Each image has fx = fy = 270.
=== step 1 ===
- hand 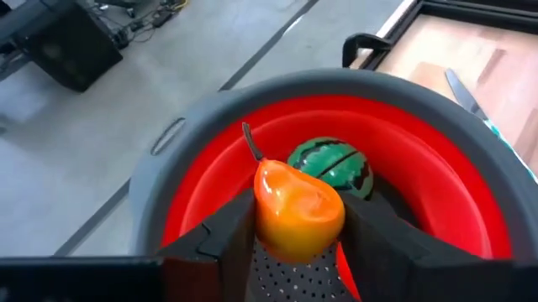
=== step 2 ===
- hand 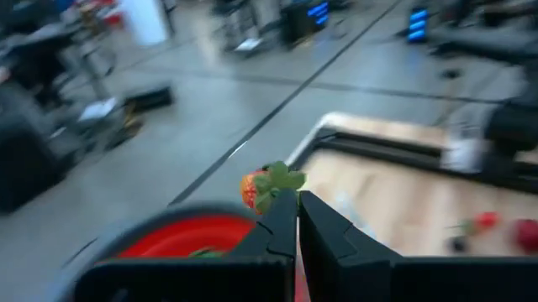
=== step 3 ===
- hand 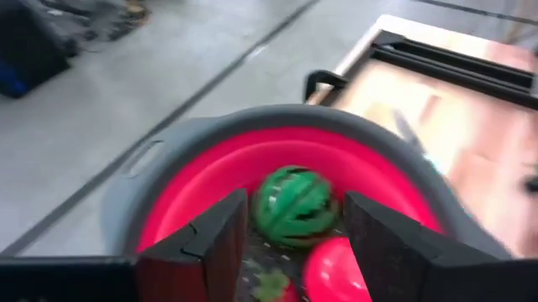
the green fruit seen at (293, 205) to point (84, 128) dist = 77.5 inches
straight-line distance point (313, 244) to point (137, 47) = 100.1 inches
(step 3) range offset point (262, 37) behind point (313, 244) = 79.3 inches
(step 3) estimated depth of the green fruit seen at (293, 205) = 7.0 inches
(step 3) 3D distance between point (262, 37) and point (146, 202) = 88.4 inches
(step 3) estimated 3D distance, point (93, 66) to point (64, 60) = 8.7 inches
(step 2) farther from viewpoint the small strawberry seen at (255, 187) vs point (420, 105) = point (420, 105)
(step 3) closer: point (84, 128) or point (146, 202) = point (146, 202)
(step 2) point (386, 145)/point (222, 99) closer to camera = point (386, 145)
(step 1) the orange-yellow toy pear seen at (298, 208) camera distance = 3.4 inches
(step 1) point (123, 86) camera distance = 82.1 inches
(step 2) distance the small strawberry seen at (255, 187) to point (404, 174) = 20.2 inches
